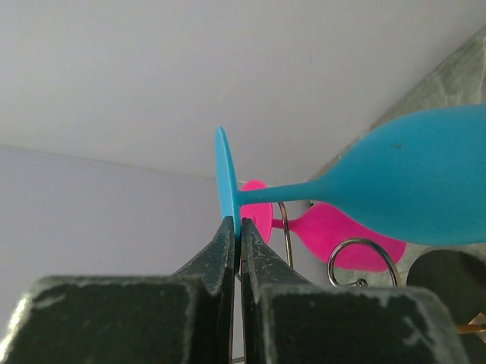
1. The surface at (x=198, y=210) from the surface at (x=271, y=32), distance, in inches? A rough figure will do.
About 14 in.
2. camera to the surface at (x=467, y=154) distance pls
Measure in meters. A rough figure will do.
About 0.13 m.
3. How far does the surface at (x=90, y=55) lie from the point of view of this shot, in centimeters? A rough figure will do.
About 38 cm.
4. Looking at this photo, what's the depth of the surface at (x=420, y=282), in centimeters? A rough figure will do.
About 44 cm.
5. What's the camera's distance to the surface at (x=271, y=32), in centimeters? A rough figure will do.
About 40 cm.
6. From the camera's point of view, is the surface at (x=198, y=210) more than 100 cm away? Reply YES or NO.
NO.
